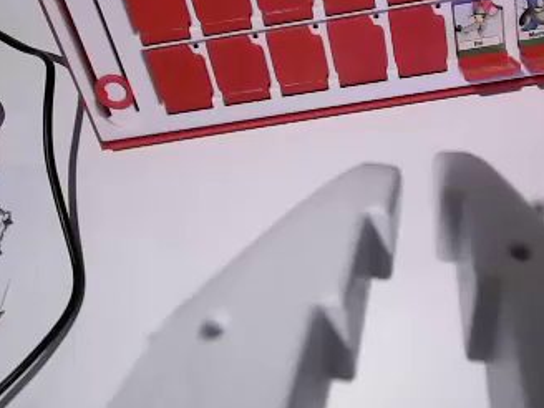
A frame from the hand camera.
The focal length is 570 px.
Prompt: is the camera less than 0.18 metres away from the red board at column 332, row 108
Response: No.

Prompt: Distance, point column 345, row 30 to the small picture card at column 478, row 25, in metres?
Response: Approx. 0.067 metres.

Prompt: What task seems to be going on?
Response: The robot seems to be reaching toward a board game, perhaps to move one of its flaps.

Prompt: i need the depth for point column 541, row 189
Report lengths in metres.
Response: Approx. 0.274 metres.

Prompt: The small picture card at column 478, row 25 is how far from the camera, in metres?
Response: Approx. 0.264 metres.

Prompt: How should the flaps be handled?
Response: Gently, one at a time

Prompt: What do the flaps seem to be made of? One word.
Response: Plastic

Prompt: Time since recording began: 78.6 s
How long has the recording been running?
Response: 78.6 seconds

